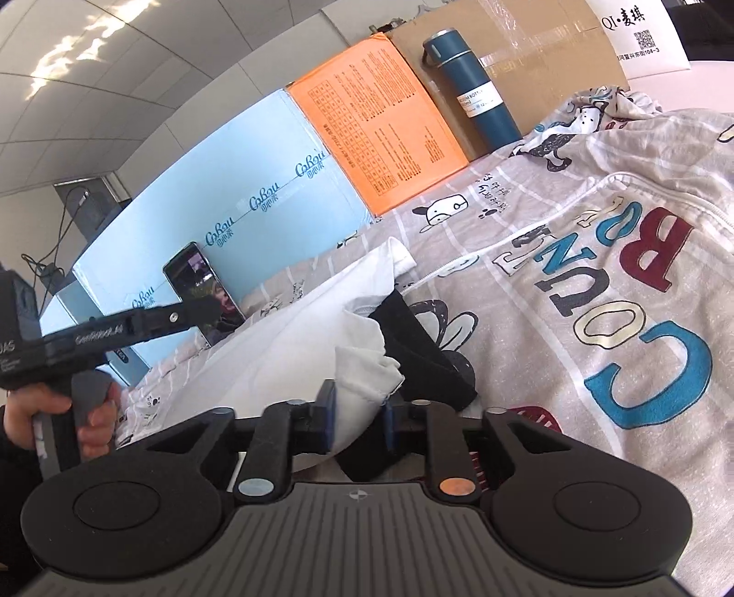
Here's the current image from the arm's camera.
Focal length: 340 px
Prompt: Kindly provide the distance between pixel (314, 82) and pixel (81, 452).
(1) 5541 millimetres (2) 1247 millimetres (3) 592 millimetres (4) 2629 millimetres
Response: 3

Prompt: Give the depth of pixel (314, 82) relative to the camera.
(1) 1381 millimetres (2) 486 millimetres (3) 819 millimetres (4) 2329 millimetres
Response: 2

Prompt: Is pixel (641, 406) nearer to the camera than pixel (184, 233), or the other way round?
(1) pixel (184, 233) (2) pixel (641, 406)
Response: 2

